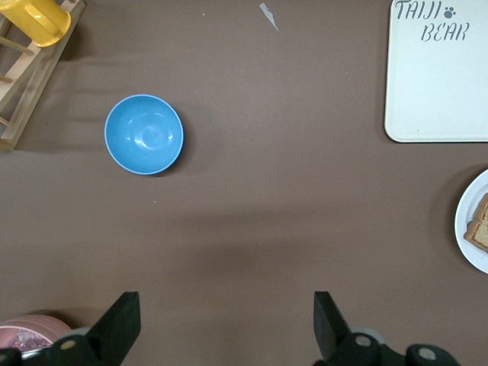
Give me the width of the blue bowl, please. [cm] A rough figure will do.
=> 13
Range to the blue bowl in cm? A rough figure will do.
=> 53
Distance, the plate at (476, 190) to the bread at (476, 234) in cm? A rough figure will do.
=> 8
